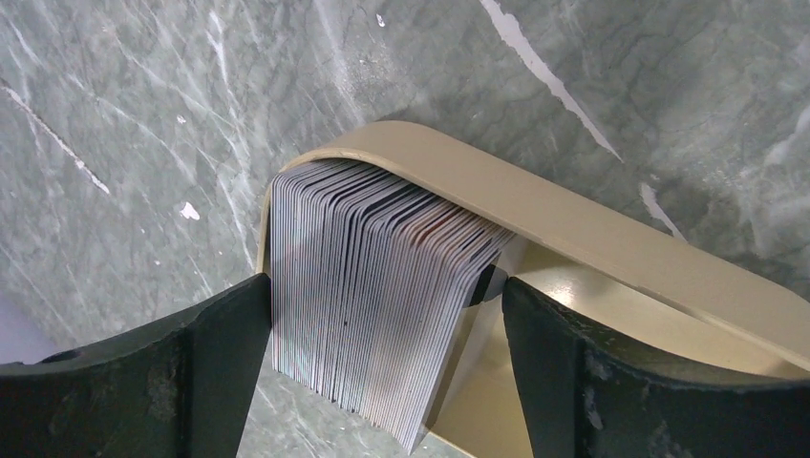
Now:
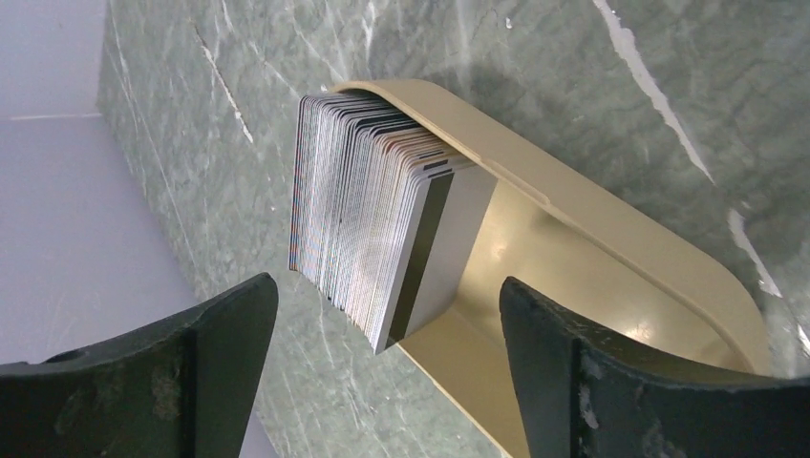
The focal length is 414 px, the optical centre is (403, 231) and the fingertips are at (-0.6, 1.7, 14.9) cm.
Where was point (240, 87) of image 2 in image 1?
[72, 131]
